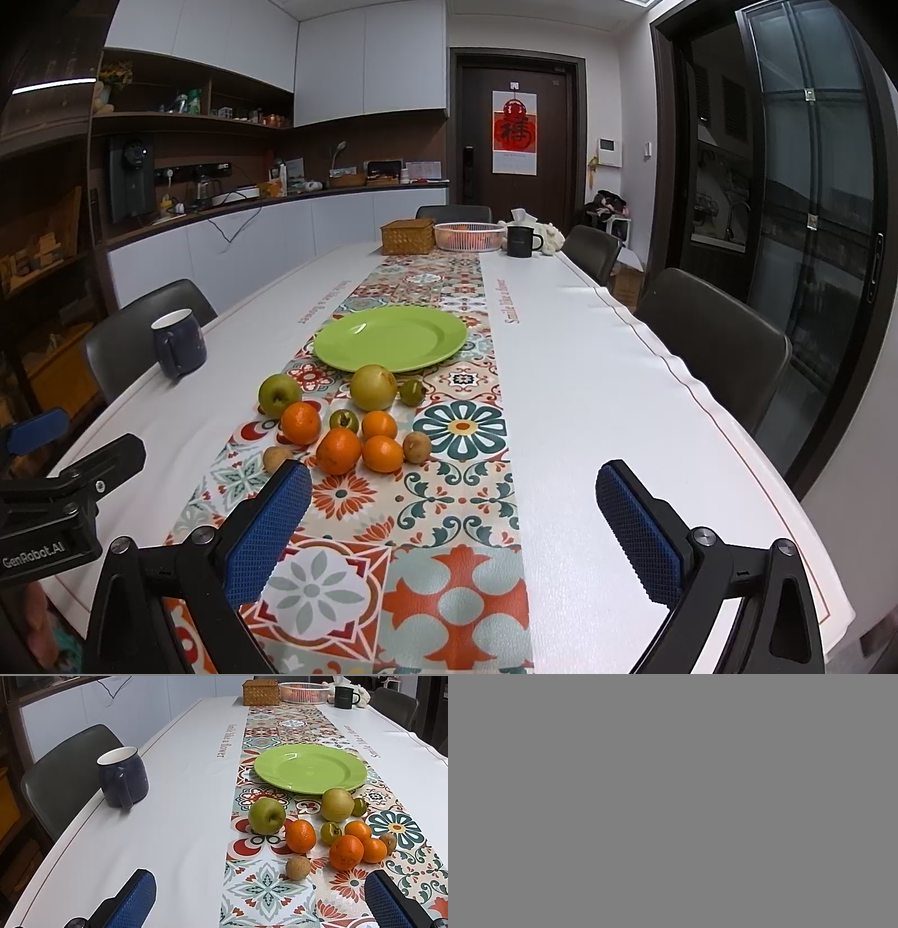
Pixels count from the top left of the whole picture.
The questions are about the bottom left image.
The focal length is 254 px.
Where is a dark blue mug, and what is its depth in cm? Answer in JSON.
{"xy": [123, 777], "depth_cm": 35.4}
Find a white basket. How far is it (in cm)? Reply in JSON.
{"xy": [303, 691], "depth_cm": 105.1}
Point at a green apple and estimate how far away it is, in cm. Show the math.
Pixel: (267, 815)
Edge pixels: (248, 816), (286, 816)
Span in the image = 286 - 248 = 38 px
Actual span ≈ 4.9 cm
Depth = focal length × actual span / span in the image = 254 × 4.9 / 38 = 32.8 cm
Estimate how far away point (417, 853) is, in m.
0.29
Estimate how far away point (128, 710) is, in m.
1.33
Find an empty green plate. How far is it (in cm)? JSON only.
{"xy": [311, 768], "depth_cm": 50.0}
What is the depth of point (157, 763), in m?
0.56
